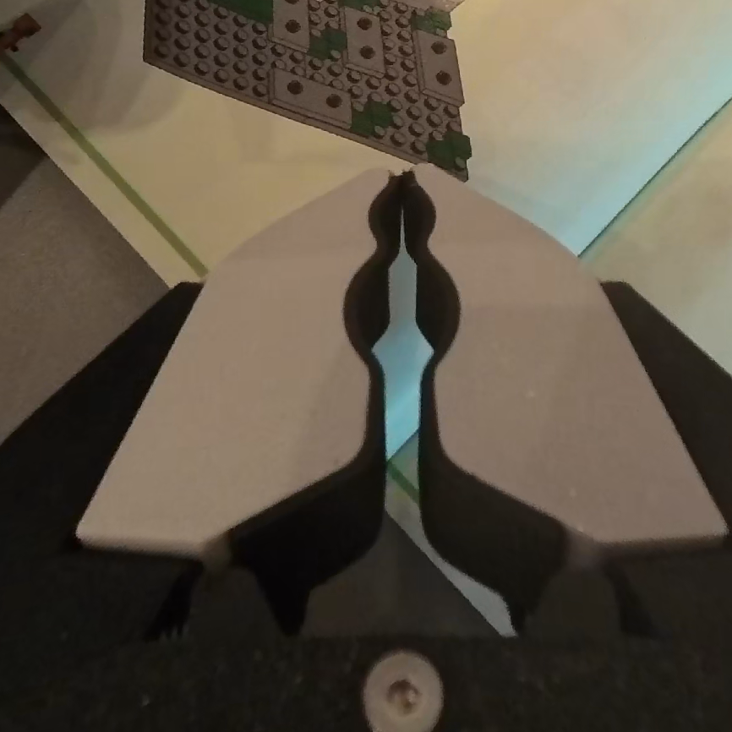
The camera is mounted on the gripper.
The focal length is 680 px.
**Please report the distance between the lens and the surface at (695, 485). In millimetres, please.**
71 millimetres

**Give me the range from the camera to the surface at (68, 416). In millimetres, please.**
81 millimetres

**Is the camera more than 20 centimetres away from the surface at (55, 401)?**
nope

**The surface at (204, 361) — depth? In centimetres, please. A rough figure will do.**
9 centimetres

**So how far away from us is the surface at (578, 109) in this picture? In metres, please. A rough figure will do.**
0.15 metres

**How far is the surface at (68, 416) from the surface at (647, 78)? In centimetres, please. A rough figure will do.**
15 centimetres

